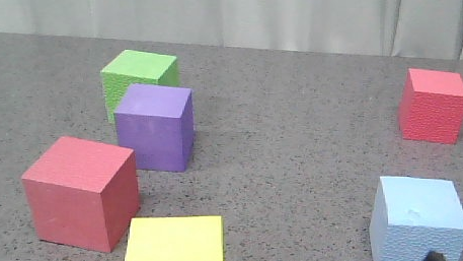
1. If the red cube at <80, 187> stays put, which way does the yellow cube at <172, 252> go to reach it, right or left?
Left.
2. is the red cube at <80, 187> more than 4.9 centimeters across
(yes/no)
Yes.
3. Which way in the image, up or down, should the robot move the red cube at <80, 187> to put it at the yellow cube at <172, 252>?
Down.
